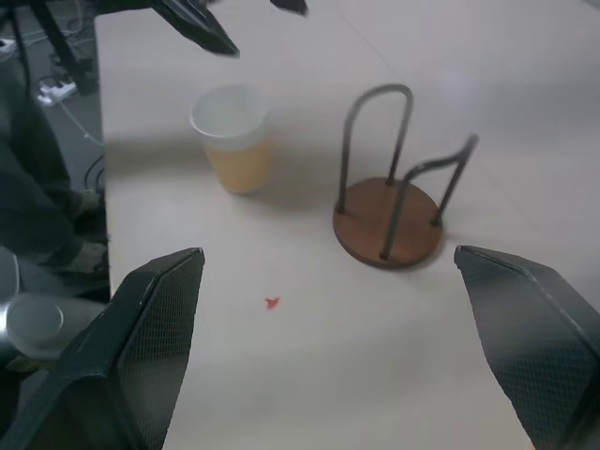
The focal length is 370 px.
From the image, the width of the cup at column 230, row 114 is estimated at 6.3 cm.
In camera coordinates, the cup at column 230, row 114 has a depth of 35.8 cm.
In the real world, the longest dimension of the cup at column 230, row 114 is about 10.3 cm.
